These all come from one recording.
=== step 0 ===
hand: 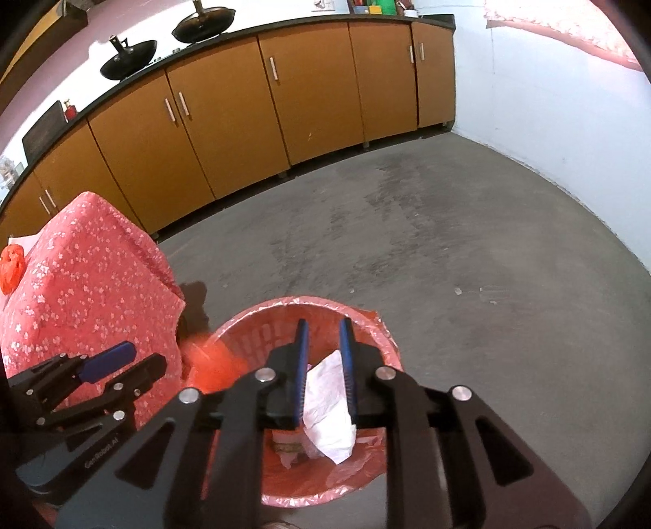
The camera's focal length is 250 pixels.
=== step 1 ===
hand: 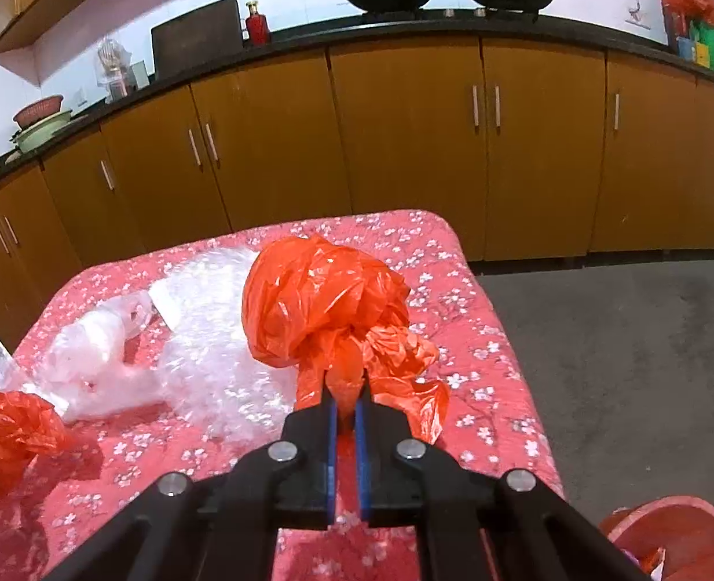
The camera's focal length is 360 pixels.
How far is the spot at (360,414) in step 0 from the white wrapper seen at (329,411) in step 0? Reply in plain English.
The distance separating the spot at (360,414) in step 0 and the white wrapper seen at (329,411) in step 0 is roughly 10 inches.
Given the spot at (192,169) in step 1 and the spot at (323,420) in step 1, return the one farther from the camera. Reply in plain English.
Between the spot at (192,169) in step 1 and the spot at (323,420) in step 1, the object deeper in the scene is the spot at (192,169) in step 1.
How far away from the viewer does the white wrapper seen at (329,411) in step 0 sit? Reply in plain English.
The distance between the lens and the white wrapper seen at (329,411) in step 0 is 11 inches.
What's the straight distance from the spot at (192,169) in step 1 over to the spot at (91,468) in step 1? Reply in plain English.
Measured in 3D, the distance from the spot at (192,169) in step 1 to the spot at (91,468) in step 1 is 37 inches.
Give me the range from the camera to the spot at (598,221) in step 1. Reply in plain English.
Seen from the camera, the spot at (598,221) in step 1 lies at a depth of 37 inches.
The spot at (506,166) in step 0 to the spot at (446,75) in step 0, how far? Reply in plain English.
Straight-line distance, the spot at (506,166) in step 0 to the spot at (446,75) in step 0: 26 inches.
